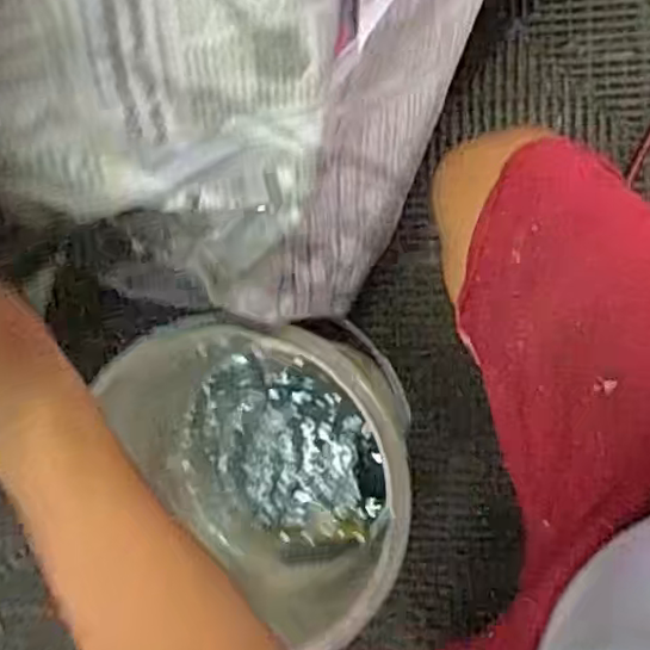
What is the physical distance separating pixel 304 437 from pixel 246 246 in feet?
1.620

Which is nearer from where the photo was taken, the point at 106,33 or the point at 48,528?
the point at 106,33

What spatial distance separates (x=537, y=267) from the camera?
586 millimetres

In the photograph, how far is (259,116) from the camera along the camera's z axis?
36.3cm

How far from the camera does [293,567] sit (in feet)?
2.899

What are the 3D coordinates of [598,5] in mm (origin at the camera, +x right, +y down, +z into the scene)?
(315, -369, 887)

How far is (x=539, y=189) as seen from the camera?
597 mm

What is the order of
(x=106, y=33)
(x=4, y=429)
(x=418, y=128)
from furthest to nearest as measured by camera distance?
(x=418, y=128), (x=4, y=429), (x=106, y=33)

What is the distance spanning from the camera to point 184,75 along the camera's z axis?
32.9 cm

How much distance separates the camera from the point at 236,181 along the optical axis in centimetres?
37.7

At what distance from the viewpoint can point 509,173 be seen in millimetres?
600

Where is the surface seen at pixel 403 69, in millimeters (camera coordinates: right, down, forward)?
(59, -193, 587)

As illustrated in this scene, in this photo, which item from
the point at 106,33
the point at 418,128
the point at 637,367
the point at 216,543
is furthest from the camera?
the point at 216,543

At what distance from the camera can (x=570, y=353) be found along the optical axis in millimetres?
579

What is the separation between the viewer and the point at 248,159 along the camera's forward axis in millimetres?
374

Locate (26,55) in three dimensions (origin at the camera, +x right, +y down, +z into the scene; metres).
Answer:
(-0.105, -0.095, 0.279)

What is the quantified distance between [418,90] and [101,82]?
363 millimetres

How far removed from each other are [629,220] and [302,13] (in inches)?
13.82

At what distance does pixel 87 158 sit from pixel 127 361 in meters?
0.408

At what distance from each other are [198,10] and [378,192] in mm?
348

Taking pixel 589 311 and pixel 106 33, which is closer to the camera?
pixel 106 33

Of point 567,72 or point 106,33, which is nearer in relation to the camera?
point 106,33

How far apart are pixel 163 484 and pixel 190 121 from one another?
60.3 centimetres
